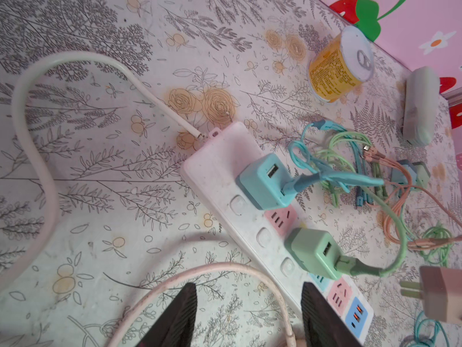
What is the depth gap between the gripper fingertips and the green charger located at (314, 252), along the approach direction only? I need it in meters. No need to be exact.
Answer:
Something like 0.07 meters.
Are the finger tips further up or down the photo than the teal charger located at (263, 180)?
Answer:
The finger tips are further down in the photo.
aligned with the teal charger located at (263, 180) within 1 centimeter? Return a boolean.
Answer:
False
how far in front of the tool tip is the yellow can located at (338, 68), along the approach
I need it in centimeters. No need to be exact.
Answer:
Close to 24 centimeters.
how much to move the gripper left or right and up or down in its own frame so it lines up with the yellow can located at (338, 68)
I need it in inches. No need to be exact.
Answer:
To line the gripper up with the yellow can located at (338, 68) in its own frame, it should move 5 inches to the right and 4 inches up.
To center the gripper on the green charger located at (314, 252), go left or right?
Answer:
My answer: right.
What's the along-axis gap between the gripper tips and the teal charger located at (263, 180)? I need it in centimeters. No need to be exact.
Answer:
Around 8 centimeters forward.
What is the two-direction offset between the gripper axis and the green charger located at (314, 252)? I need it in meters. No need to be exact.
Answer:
You'd move 0.06 meters to the right and 0.04 meters down.
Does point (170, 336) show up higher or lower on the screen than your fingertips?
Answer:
Point (170, 336) is lower in the picture.
